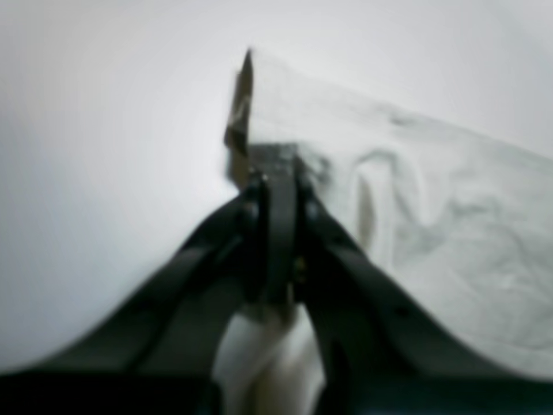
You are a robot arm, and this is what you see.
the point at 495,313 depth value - 5.9 in
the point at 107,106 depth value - 5.2 in
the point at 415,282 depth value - 5.7 in
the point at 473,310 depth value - 5.8 in
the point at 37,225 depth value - 4.6 in
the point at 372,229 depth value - 5.5 in
